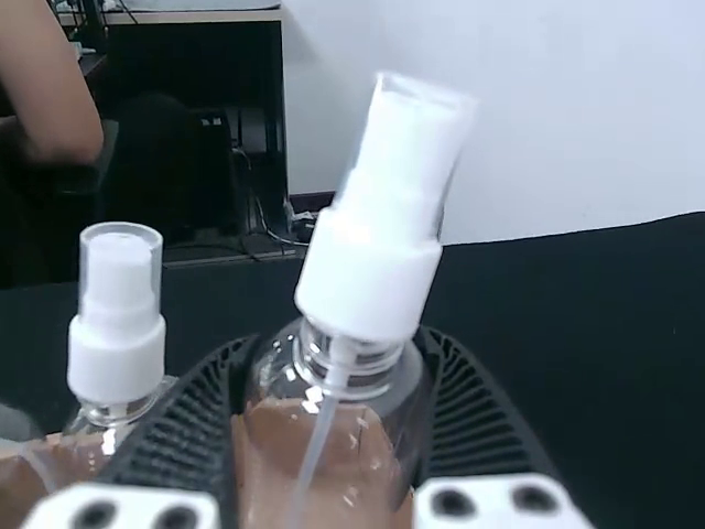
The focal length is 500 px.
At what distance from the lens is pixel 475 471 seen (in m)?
0.087

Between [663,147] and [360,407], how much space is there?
564 mm

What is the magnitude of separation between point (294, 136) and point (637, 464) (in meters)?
1.443

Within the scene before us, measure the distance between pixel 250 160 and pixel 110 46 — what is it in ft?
1.727

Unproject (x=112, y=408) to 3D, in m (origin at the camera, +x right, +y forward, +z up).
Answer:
(-0.064, 0.139, -0.041)

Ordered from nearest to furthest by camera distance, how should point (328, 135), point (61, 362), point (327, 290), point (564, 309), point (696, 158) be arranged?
point (327, 290) → point (61, 362) → point (564, 309) → point (696, 158) → point (328, 135)

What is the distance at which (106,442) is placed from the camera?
13.7cm

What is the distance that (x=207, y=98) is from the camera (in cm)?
152.0

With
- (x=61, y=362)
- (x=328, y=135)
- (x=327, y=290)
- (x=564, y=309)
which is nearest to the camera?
(x=327, y=290)

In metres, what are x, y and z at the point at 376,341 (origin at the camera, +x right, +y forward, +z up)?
(0.006, 0.102, -0.017)

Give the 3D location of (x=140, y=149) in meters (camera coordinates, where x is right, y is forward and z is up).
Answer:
(-0.410, 1.001, 0.219)

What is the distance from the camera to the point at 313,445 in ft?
0.350

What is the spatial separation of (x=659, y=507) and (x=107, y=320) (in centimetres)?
24.5

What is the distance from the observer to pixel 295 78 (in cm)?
145.4

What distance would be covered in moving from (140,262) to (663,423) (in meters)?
0.268

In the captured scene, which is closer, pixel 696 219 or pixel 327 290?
pixel 327 290

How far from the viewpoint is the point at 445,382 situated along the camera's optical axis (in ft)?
0.362

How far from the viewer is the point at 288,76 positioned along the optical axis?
1454 mm

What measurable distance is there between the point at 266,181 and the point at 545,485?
1.789 meters

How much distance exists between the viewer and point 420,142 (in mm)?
90

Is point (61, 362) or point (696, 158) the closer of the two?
point (61, 362)

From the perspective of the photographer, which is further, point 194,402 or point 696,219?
point 696,219

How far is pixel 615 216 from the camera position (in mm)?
631
